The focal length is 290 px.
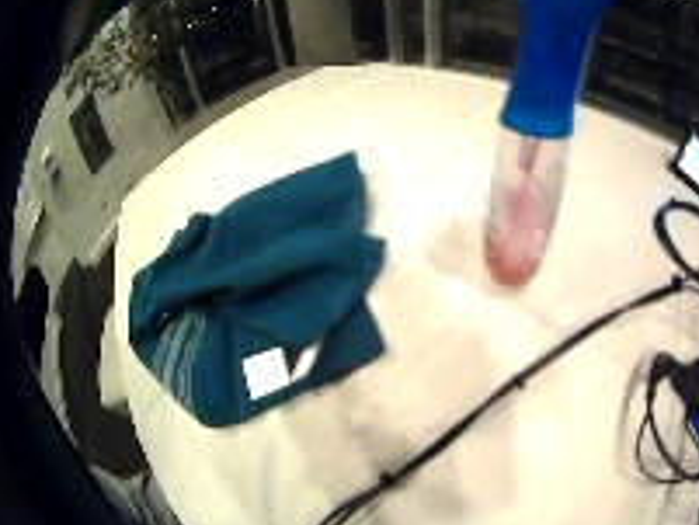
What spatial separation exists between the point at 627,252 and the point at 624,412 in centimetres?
17.7

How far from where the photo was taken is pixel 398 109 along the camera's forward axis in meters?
0.48

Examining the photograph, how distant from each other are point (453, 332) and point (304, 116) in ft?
1.74

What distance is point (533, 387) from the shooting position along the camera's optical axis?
0.601ft

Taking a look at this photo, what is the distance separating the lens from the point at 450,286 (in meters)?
0.26

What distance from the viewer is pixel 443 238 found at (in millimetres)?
288

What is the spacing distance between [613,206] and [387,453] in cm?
37.0

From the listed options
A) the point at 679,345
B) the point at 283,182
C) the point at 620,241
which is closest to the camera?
the point at 679,345

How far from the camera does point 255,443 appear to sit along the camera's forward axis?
0.763 feet

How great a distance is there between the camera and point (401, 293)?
0.881 feet

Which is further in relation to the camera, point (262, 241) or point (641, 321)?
point (262, 241)

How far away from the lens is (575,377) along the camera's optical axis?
172mm

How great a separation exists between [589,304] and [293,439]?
11.72 inches

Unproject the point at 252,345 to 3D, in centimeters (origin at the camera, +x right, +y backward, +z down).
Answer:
(-10.2, -27.7, 8.3)

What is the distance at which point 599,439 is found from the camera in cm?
13.7

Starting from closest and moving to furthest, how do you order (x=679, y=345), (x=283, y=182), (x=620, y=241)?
(x=679, y=345) → (x=620, y=241) → (x=283, y=182)

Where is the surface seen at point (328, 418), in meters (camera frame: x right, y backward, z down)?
(-0.026, -0.227, 0.133)

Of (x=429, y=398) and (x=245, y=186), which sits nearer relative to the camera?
(x=429, y=398)

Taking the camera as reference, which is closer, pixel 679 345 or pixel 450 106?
pixel 679 345

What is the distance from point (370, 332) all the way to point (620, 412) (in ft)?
0.77

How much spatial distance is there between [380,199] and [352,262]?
0.11 metres

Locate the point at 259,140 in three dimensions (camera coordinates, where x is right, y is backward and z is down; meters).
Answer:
(-0.202, -0.553, -0.240)

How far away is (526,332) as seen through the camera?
0.21m
